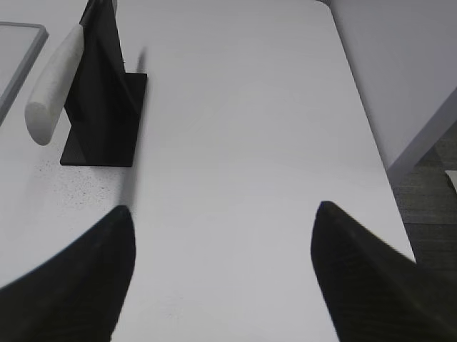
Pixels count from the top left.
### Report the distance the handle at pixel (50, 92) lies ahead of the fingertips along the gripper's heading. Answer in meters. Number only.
0.160

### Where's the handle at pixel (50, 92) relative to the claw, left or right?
left

